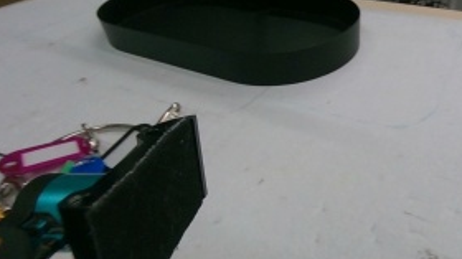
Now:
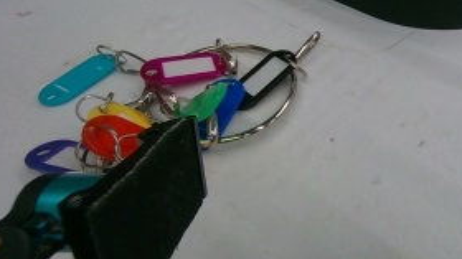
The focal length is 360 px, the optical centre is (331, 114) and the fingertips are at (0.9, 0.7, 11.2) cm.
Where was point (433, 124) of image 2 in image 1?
[272, 163]
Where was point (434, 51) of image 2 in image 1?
[282, 103]
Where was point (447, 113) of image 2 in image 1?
[286, 152]
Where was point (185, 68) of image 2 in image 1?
[47, 155]
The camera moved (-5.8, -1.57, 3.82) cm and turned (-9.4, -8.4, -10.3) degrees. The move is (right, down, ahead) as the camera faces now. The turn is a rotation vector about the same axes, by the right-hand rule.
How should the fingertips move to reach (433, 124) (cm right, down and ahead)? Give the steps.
In image 1: (272, 163)
Lens distortion: small
Corrected for the turn = (272, 163) rotated by (9.4, 8.4, 10.3) degrees = (323, 97)
Disparity in x = 323 - 433 = -110 px
Pixels from centre = 323 - 331 = -8 px
Depth = (focal length * move right - pixels from centre * move ahead) / disparity = (360 * (-5.8) - (-8) * 3.82) / (-110) = (-2088 - (-30.56)) / (-110) = -2057.44 / (-110) = 18.7 cm
Right of the camera = (x - centre x) * depth / focal length = (433 - 331) * 18.7 / 360 = 5.3 cm
Down from the camera = (y - centre y) * depth / focal length = (124 - 114) * 18.7 / 360 = 0.5 cm
From the fingertips = (right, down, depth) - fingertips = (5.3, 0.5, 18.7) - (0.9, 0.7, 11.2) = (4.4, -0.2, 7.5) cm
Between the fingers? no
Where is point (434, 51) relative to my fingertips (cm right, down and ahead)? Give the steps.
In image 1: (282, 103)
Lens distortion: small
Corrected for the turn = (282, 103) rotated by (9.4, 8.4, 10.3) degrees = (343, 40)
Disparity in x = 343 - 434 = -91 px
Pixels from centre = 343 - 331 = 12 px
Depth = (focal length * move right - pixels from centre * move ahead) / disparity = (360 * (-5.8) - 12 * 3.82) / (-91) = (-2088 - 45.84) / (-91) = -2133.84 / (-91) = 23.4 cm
Right of the camera = (x - centre x) * depth / focal length = (434 - 331) * 23.4 / 360 = 6.7 cm
Down from the camera = (y - centre y) * depth / focal length = (51 - 114) * 23.4 / 360 = -4.1 cm
From the fingertips = (right, down, depth) - fingertips = (6.7, -4.1, 23.4) - (0.9, 0.7, 11.2) = (5.8, -4.8, 12.2) cm
Between the fingers? no
